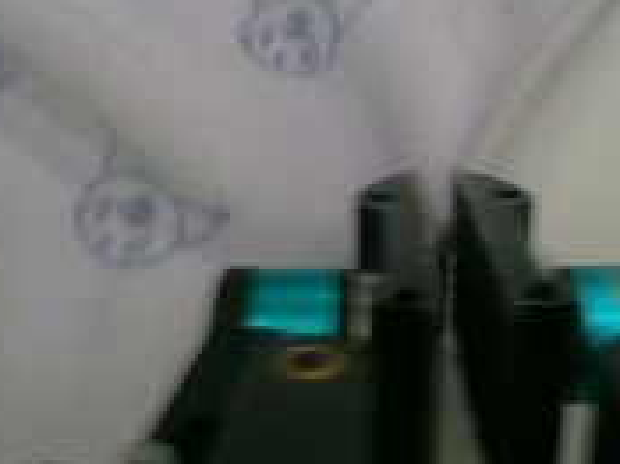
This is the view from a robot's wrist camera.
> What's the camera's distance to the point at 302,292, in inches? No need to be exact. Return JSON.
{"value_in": 3}
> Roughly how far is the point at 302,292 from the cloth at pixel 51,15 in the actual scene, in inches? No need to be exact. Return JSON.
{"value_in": 4}
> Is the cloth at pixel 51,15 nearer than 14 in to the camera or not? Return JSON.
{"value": true}
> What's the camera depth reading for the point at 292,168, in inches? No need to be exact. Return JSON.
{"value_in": 5}
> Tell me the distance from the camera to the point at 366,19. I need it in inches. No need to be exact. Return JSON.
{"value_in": 5}
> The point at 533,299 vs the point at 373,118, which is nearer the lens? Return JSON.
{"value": "point at 533,299"}
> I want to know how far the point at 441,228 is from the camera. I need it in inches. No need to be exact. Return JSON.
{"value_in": 4}
